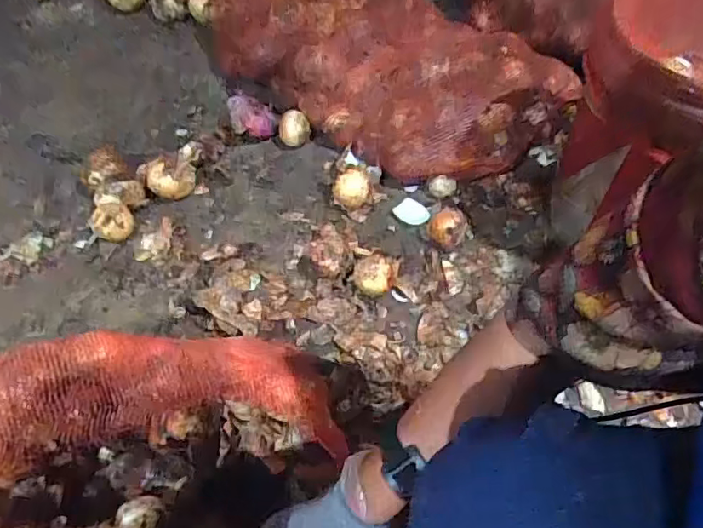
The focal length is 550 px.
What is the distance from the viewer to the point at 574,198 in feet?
2.66

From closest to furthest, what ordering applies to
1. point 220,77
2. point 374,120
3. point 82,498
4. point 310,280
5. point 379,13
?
point 82,498 < point 310,280 < point 374,120 < point 379,13 < point 220,77

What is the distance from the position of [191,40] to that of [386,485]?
1.20 metres

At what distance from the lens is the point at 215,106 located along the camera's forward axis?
1.17 metres

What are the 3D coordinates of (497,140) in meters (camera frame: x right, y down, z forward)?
(0.254, -0.214, 0.945)

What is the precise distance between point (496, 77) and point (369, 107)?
22.8 cm

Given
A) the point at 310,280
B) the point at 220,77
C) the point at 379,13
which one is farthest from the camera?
the point at 220,77

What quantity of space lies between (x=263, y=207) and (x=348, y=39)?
0.34 metres

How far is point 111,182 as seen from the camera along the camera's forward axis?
922 mm

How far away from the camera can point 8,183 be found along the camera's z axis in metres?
1.05

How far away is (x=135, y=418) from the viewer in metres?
0.60

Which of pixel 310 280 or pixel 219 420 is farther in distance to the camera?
pixel 310 280

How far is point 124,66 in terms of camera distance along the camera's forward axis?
1.30 metres

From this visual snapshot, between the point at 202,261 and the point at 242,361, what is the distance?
1.002 feet

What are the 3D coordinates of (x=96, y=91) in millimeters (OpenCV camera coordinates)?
(-542, -366, 1193)

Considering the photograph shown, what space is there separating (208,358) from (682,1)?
777 mm

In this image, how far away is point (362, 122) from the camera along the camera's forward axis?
3.226 feet

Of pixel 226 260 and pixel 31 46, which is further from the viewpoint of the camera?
pixel 31 46

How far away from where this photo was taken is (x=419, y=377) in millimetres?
760

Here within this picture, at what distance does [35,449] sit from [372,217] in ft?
1.91

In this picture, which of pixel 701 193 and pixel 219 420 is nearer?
pixel 701 193

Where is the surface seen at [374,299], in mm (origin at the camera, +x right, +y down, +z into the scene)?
(37, 55, 852)

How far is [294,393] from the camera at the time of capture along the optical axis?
2.012 ft
